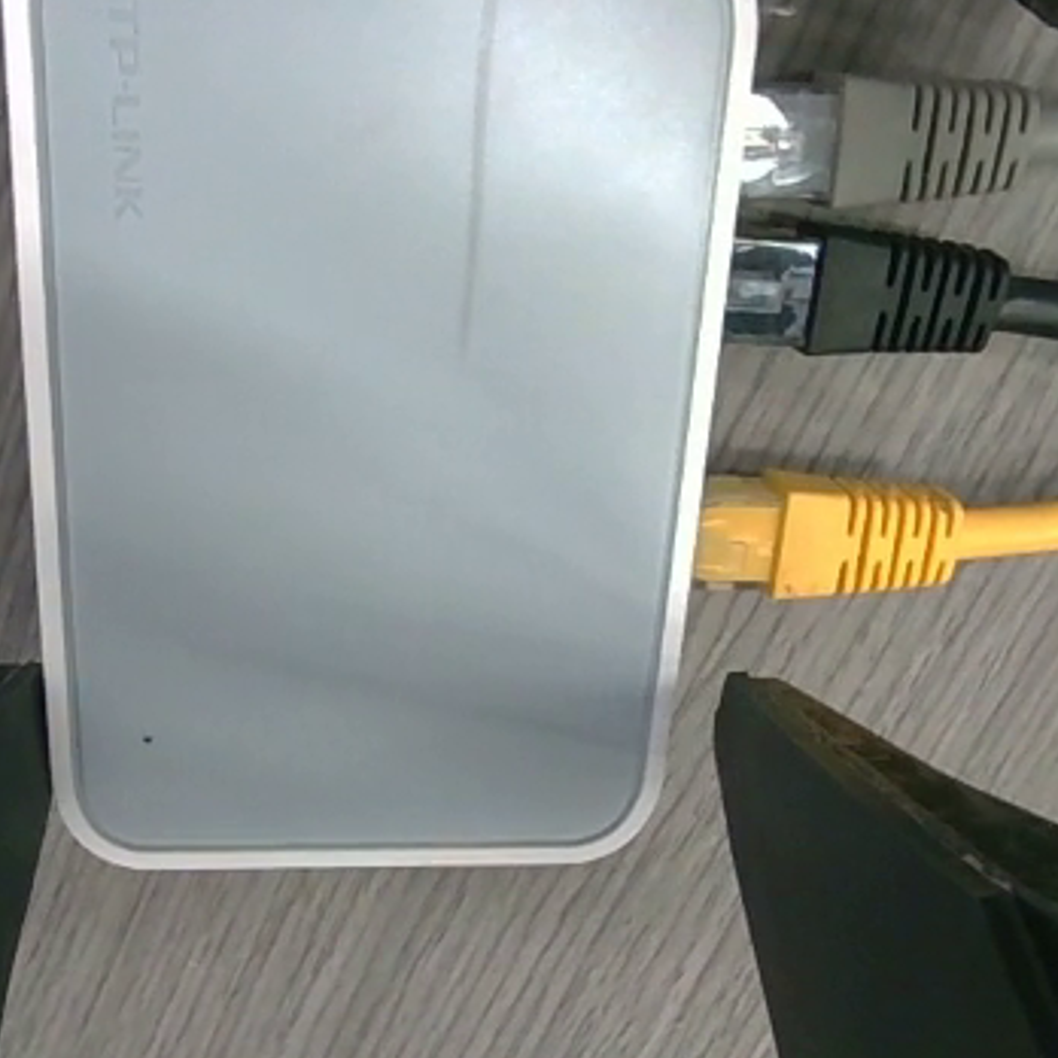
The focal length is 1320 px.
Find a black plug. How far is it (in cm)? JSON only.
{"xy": [904, 293], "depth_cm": 14.2}
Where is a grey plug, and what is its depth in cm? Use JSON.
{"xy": [913, 123], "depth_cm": 13.7}
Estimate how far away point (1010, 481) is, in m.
0.165
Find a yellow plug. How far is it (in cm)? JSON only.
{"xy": [837, 536], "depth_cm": 14.9}
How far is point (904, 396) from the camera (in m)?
0.160
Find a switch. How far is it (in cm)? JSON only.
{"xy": [366, 381], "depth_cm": 13.1}
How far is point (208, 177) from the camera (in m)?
0.123
